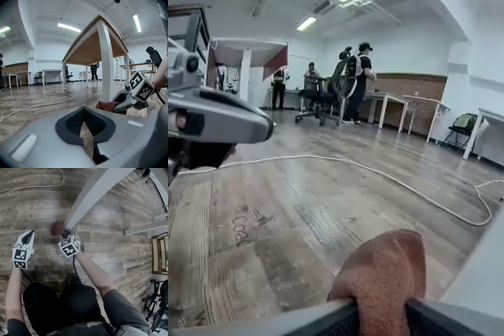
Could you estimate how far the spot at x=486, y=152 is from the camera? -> Roughly 2.22 meters.
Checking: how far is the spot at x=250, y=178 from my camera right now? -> Close to 0.62 meters.
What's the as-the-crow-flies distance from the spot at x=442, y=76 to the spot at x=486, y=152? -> Looks like 1.82 meters.
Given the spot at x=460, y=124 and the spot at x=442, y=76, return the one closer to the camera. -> The spot at x=460, y=124 sits closer.
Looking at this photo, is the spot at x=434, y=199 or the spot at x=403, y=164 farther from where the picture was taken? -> I'd go with the spot at x=403, y=164.
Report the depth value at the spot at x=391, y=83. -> Somewhere near 4.05 meters.
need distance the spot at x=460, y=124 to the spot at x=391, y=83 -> Looks like 2.31 meters.
